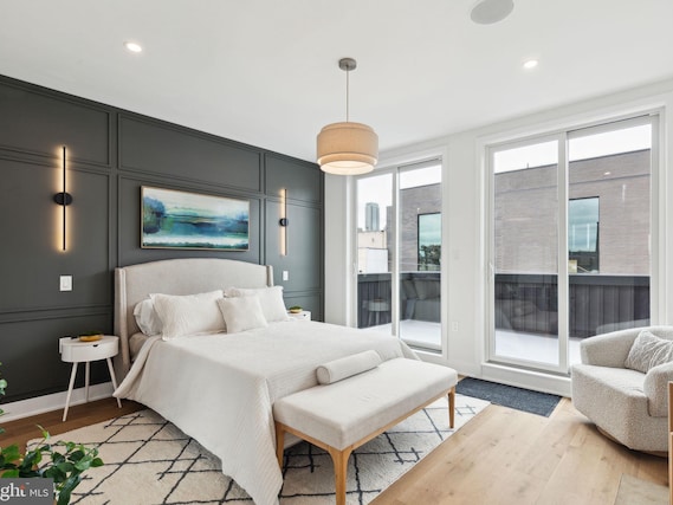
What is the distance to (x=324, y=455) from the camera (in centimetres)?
244

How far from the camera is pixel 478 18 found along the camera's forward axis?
2238mm

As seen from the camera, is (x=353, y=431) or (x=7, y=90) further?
(x=7, y=90)

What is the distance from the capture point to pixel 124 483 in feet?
7.15

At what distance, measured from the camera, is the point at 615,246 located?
3.35 meters

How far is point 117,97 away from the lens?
11.2ft

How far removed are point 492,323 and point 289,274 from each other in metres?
2.61

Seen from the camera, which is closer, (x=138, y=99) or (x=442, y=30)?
(x=442, y=30)

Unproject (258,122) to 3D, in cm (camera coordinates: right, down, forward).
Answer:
(-81, -136, 399)

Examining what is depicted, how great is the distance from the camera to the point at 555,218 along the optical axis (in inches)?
145

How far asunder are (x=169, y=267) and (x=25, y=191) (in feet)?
4.20

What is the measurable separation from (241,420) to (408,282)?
3163 millimetres

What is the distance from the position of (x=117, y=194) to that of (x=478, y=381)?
4.03 m

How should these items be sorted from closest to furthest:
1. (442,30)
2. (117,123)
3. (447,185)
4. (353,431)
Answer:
(353,431), (442,30), (117,123), (447,185)

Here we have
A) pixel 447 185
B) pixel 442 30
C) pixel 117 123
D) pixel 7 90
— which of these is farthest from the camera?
pixel 447 185

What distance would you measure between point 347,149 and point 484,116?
201 cm

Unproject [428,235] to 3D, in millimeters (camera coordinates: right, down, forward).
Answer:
(1155, -206, 4683)

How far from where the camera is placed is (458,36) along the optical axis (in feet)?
7.98

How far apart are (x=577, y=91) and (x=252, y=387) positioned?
3495 millimetres

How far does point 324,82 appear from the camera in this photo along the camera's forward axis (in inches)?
121

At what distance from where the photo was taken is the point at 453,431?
276 centimetres

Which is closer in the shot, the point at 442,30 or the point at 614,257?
the point at 442,30

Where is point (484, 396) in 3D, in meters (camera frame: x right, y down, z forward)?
(1.37, 1.34, 3.46)
